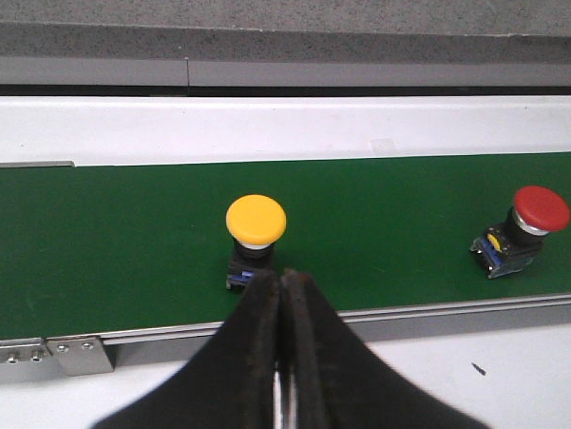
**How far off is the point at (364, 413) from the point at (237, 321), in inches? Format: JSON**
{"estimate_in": 1.3}

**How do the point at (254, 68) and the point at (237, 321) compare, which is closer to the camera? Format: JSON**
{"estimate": "point at (237, 321)"}

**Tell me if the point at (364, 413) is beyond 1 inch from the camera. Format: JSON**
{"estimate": true}

